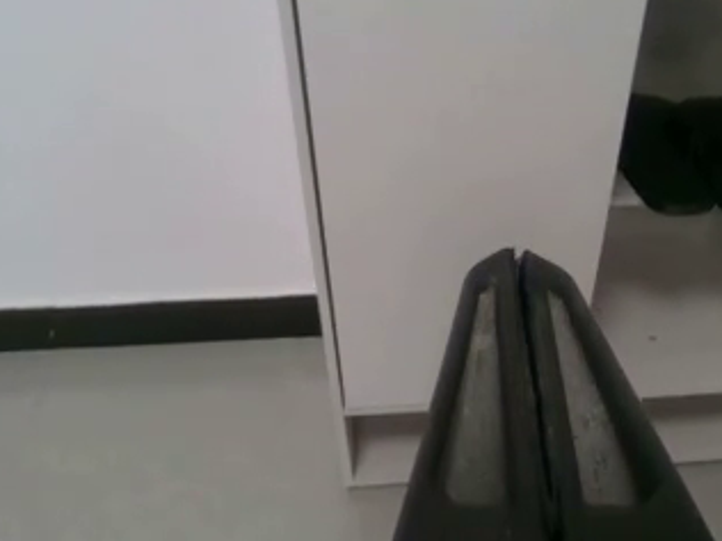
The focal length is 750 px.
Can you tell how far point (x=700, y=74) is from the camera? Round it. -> 80 cm or so.
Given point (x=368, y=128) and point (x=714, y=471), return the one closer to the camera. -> The closer one is point (x=368, y=128).
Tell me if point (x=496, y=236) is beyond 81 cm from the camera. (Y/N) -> N.
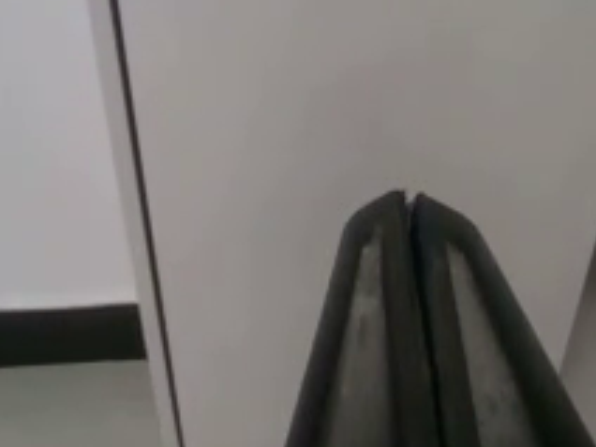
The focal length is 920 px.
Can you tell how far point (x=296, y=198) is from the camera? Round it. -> 44 cm or so.
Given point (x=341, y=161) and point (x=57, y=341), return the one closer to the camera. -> The closer one is point (x=341, y=161).
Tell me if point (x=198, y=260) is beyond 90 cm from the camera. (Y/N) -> N.
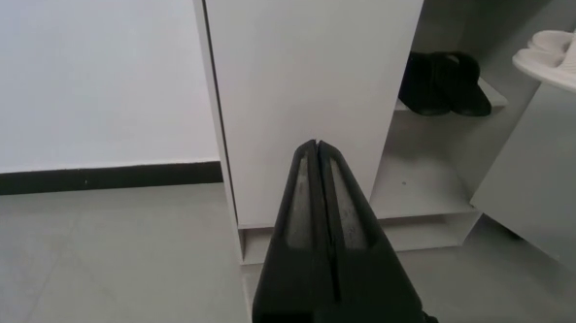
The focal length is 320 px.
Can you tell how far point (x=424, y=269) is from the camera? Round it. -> 68 cm or so.
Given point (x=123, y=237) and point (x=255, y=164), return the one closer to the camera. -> The closer one is point (x=255, y=164).
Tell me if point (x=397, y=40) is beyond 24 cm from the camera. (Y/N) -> Y.
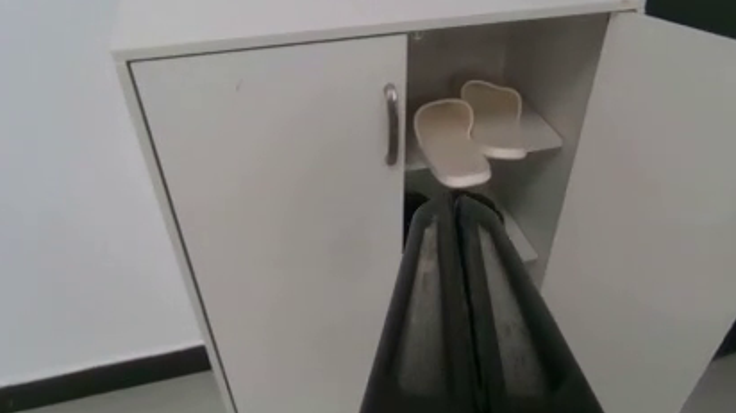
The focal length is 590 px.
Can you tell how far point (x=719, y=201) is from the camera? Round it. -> 59 cm or so.
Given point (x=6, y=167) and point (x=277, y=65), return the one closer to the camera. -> The closer one is point (x=277, y=65).
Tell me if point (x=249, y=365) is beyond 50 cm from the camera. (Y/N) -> Y.
